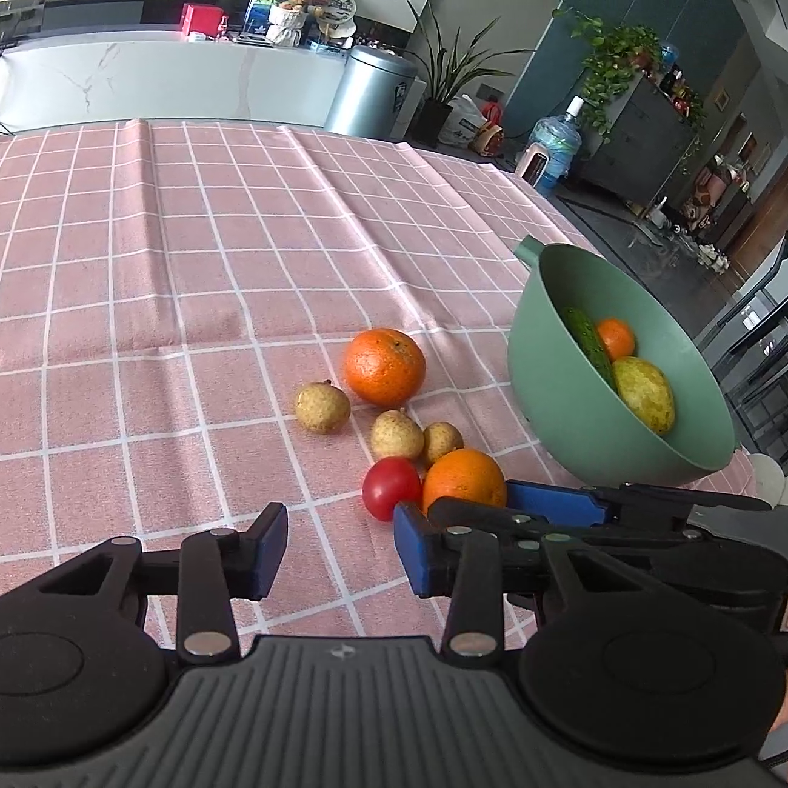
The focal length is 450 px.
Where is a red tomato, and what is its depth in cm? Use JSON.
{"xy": [391, 482], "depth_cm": 19.9}
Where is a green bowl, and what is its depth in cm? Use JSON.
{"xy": [580, 419], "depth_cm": 22.1}
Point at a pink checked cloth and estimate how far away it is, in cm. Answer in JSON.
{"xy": [95, 318], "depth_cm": 22.3}
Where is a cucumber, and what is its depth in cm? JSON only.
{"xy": [580, 327], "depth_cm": 29.5}
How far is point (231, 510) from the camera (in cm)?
19.0
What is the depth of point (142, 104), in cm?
120.2
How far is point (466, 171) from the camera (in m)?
0.562
